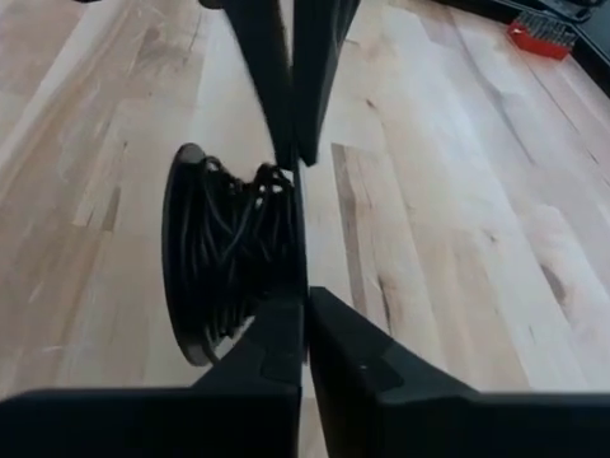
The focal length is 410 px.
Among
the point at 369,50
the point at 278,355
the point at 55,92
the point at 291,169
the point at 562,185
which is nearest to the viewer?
the point at 278,355

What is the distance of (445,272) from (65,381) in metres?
0.19

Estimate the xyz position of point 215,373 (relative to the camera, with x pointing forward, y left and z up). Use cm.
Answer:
(6.1, 1.4, -2.2)

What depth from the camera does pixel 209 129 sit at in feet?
0.80

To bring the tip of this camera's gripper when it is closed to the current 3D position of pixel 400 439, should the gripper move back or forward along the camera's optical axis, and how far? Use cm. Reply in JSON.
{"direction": "back", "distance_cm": 5.8}

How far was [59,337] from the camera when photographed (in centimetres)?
14.5

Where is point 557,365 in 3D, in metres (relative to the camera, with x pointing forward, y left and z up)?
(0.221, -0.128, -0.070)

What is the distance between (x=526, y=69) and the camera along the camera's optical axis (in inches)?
18.74

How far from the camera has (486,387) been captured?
0.648 ft

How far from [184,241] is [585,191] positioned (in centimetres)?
34.7

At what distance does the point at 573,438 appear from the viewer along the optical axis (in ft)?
0.13

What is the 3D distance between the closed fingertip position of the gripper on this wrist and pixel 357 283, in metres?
0.10

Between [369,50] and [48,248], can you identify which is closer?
[48,248]

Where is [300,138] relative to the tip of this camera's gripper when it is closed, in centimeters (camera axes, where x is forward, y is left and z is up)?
(1.0, 0.2, 4.5)

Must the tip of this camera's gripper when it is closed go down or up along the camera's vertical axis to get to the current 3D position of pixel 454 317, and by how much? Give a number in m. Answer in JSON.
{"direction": "down", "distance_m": 0.026}

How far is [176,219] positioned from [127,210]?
0.10 metres

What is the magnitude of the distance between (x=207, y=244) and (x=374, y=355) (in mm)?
60

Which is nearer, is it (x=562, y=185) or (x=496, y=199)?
(x=496, y=199)

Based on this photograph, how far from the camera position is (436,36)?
17.81 inches

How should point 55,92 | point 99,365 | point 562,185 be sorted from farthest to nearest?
point 562,185, point 55,92, point 99,365

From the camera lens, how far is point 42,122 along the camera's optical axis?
20.4 centimetres

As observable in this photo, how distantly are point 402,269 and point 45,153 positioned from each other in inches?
7.61

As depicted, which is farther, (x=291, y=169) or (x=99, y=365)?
(x=99, y=365)

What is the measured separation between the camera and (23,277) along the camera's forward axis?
0.15 meters

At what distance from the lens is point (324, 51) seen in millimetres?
113

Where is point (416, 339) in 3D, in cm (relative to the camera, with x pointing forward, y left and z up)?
(20.1, -5.2, -5.2)

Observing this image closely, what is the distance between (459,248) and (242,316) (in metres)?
0.17
